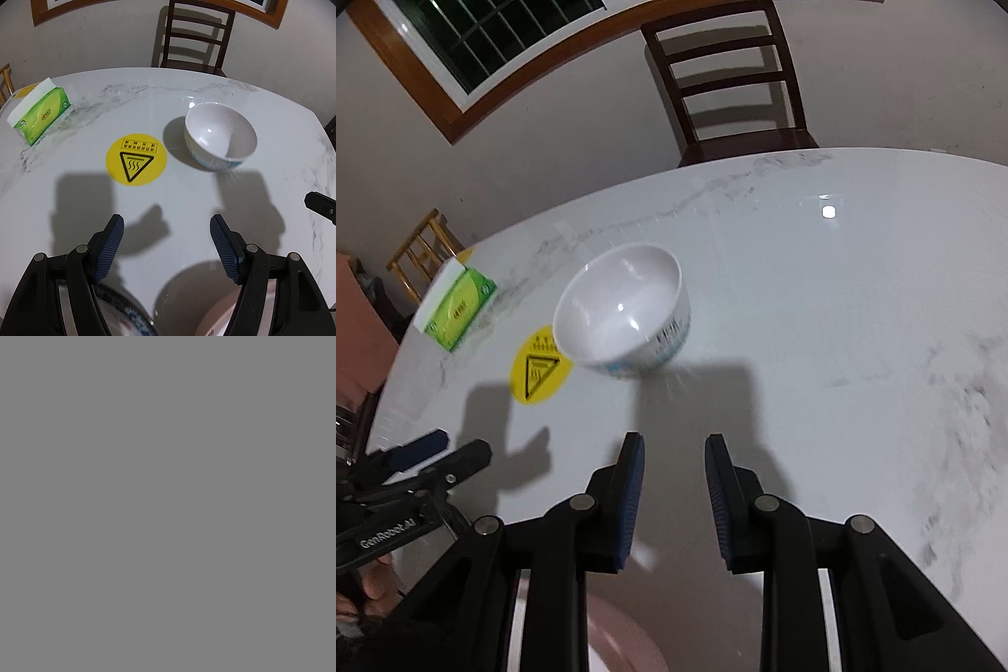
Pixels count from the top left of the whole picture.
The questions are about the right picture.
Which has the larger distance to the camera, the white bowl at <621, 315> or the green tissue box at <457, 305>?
The green tissue box is farther.
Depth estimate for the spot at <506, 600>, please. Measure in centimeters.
It's 4.5 centimeters away.
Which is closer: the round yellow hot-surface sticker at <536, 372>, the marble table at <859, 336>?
The marble table, it seems.
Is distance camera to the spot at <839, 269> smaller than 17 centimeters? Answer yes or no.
no
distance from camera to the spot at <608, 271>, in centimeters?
Roughly 26.4 centimeters from the viewpoint.
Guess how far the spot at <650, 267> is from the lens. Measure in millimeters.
264 millimeters from the camera.
